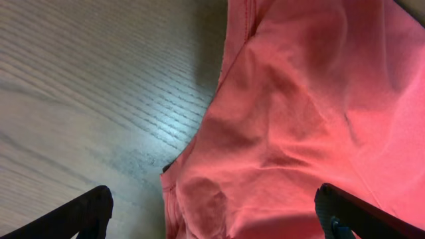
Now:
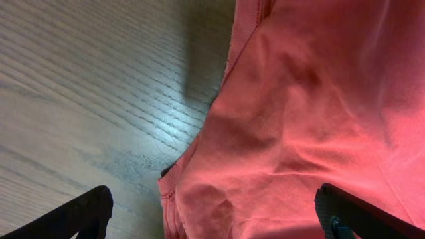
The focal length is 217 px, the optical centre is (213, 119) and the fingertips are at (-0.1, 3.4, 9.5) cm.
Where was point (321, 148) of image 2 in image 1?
[301, 145]
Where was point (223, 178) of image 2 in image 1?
[217, 172]
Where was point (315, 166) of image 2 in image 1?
[297, 162]
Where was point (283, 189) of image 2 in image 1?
[269, 182]
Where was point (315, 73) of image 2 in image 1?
[294, 82]
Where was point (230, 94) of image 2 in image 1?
[223, 99]
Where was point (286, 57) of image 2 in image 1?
[269, 68]
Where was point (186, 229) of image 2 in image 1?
[186, 217]
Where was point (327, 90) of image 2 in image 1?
[303, 96]
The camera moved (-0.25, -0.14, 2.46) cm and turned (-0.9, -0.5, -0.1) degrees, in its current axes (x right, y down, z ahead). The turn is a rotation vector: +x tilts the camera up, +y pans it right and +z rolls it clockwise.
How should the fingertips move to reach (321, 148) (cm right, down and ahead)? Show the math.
In image 1: (301, 145)
Lens distortion: small, but the shift is too small to rely on once the turn is undone
Estimated depth ≈ 14.1 cm
Right of the camera = (x - centre x) * depth / focal length = (321 - 213) * 14.1 / 217 = 7.0 cm
Down from the camera = (y - centre y) * depth / focal length = (148 - 119) * 14.1 / 217 = 1.9 cm
From the fingertips = (right, down, depth) - fingertips = (7.0, 1.9, 14.1) - (-0.1, 3.4, 9.5) = (7.1, -1.5, 4.6) cm
Is that point where the fingertips would close? no
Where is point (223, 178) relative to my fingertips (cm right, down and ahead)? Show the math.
In image 1: (217, 172)
Lens distortion: small
Without the rotation = (217, 172) rotated by (0.9, 0.5, 0.1) degrees = (219, 168)
Disparity in y = 168 - 178 = -10 px
Pixels from centre = 168 - 119 = 49 px
Depth = (focal length * move down - pixels from centre * move ahead) / disparity = (217 * (-0.14) - 49 * 2.46) / (-10) = (-30.38 - 120.54) / (-10) = -150.92 / (-10) = 15.1 cm
Right of the camera = (x - centre x) * depth / focal length = (223 - 213) * 15.1 / 217 = 0.7 cm
Down from the camera = (y - centre y) * depth / focal length = (178 - 119) * 15.1 / 217 = 4.1 cm
From the fingertips = (right, down, depth) - fingertips = (0.7, 4.1, 15.1) - (-0.1, 3.4, 9.5) = (0.8, 0.7, 5.6) cm
Is that point where the fingertips would close? no
